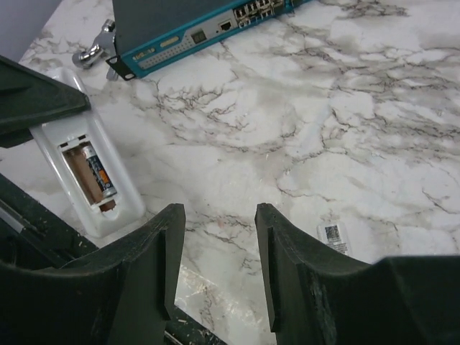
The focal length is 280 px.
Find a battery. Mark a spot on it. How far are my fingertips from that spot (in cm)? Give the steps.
Where the fingertips would meet: pixel (220, 211), depth ≈ 14.9 cm
Battery: pixel (93, 161), depth ≈ 21.5 cm
Forward = object depth - fingertip depth = 21.5 - 14.9 = 6.6 cm
Right of the fingertips ≈ -10.0 cm
Down from the fingertips ≈ -2.9 cm
Straight-line distance = √(forward² + right² + down²) = √(6.6² + (-10.0)² + (-2.9)²) = 12.3 cm
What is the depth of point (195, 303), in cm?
26.8
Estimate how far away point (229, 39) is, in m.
0.357
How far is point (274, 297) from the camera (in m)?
0.103
